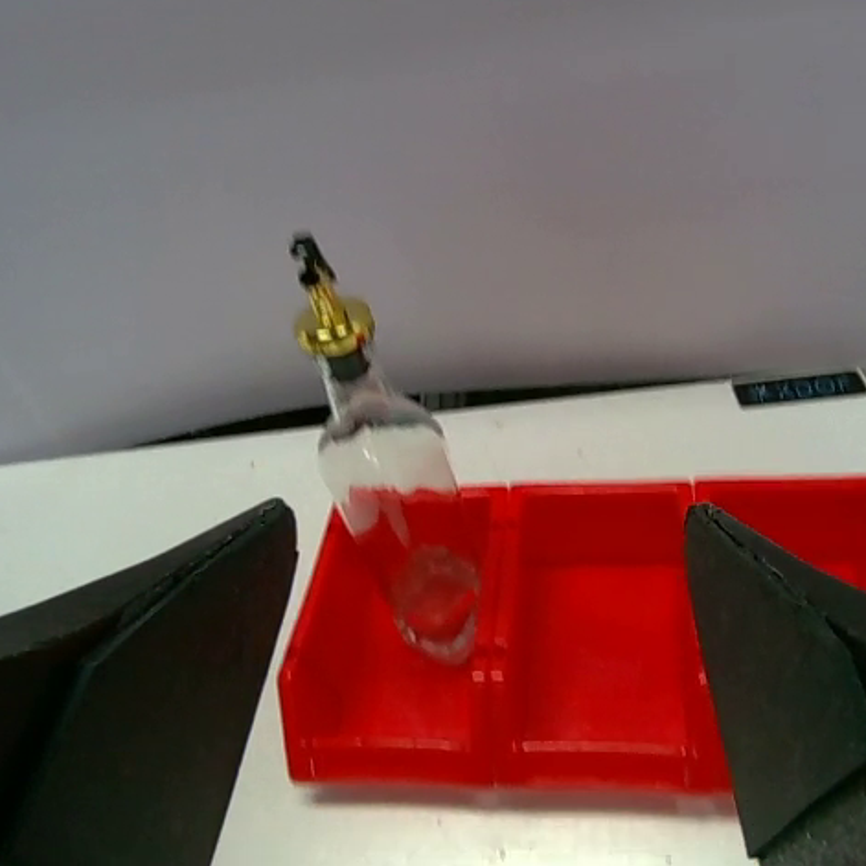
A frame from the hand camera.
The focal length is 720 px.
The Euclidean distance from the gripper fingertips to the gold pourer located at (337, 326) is 188 millimeters.
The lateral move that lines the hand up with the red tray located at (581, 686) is 46 millimeters to the right.
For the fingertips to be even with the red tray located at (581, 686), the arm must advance 85 millimeters.
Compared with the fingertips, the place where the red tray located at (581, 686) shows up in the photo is lower.
